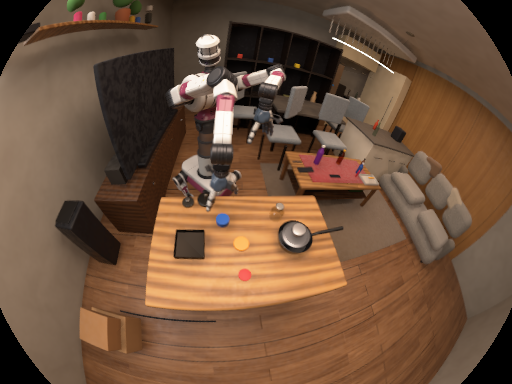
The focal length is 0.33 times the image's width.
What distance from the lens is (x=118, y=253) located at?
1226 mm

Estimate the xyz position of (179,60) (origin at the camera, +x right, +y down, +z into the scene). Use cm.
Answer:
(-194.6, -334.5, 308.0)

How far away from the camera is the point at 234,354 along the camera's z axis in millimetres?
894

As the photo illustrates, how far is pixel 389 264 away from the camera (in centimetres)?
159.3

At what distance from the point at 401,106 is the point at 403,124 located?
0.519 m

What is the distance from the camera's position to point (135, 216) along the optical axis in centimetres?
122.7

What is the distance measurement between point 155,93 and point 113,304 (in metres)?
2.177

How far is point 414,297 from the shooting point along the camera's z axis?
48.79 inches

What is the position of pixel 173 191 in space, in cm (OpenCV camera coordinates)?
(-100.3, -0.6, 189.3)

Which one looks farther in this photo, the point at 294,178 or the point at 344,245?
the point at 294,178

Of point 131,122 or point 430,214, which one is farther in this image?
point 430,214

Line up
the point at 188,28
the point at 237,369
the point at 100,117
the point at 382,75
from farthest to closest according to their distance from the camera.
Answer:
the point at 382,75, the point at 188,28, the point at 100,117, the point at 237,369

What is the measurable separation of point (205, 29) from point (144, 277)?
4.899 m

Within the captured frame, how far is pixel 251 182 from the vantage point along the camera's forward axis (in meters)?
2.193

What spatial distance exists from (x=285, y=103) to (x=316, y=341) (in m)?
3.065

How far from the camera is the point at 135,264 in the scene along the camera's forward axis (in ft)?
4.031

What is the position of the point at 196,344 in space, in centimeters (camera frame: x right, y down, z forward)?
(-47.3, 121.3, 89.8)

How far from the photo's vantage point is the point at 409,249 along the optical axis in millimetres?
1773

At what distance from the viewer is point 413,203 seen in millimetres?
1913

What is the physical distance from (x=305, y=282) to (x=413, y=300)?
222.3cm

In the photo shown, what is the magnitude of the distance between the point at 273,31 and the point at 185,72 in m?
2.558

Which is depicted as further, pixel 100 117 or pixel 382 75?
pixel 382 75

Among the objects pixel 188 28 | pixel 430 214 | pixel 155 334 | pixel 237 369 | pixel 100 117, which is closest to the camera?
pixel 237 369
